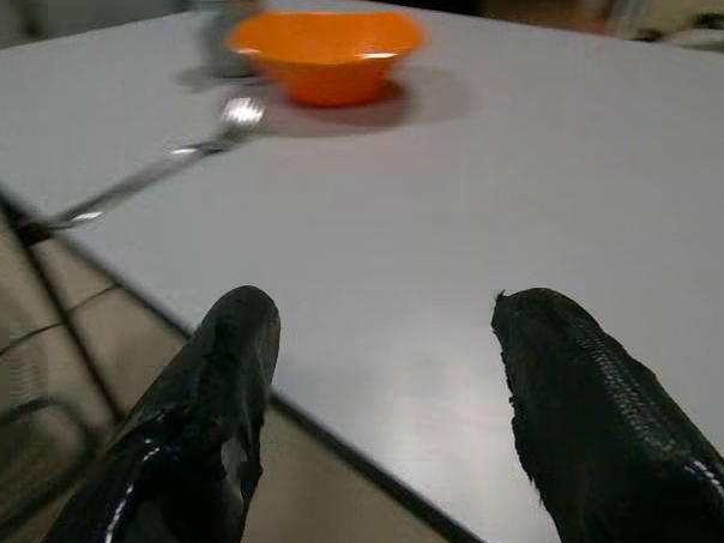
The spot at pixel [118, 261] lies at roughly 264 mm from the camera.
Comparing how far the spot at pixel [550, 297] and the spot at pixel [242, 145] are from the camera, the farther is the spot at pixel [242, 145].
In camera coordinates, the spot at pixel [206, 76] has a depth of 500 mm.
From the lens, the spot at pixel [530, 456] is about 83 mm away.
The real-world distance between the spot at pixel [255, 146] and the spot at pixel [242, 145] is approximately 11 mm.
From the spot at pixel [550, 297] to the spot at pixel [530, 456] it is 28 mm.
